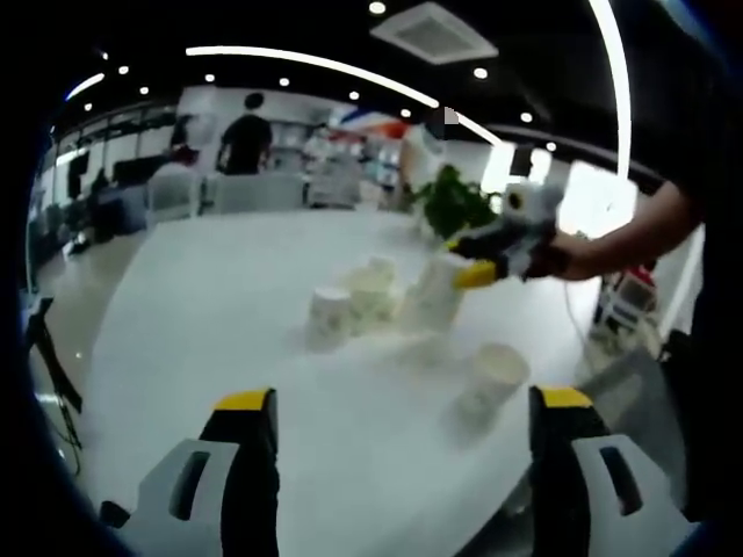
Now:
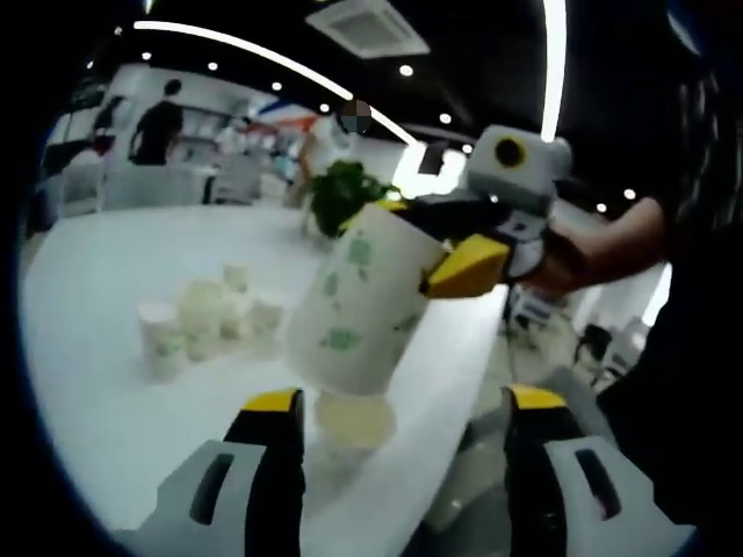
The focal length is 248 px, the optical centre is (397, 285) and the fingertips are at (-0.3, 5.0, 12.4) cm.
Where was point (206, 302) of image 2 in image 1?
[370, 285]
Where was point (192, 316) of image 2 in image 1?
[362, 295]
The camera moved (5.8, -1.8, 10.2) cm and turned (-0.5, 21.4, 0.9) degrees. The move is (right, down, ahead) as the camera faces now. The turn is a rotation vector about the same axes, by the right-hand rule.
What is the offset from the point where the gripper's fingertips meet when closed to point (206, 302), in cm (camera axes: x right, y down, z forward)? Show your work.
Match in image 1: (370, 285)
Lens distortion: too large to triangulate
Estimated depth ≈ 23.1 cm
Right of the camera ≈ -23.0 cm
Down from the camera ≈ 2.0 cm
From the fingertips = (right, down, depth) - fingertips = (-23.0, 2.0, 23.1) - (-0.3, 5.0, 12.4) = (-22.7, -3.0, 10.7) cm
Between the fingers? no
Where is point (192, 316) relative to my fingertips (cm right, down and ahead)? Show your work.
Match in image 1: (362, 295)
Lens distortion: too large to triangulate
Estimated depth ≈ 20.7 cm
Right of the camera ≈ -23.3 cm
Down from the camera ≈ 3.5 cm
From the fingertips = (right, down, depth) - fingertips = (-23.3, 3.5, 20.7) - (-0.3, 5.0, 12.4) = (-23.0, -1.5, 8.3) cm
Between the fingers? no
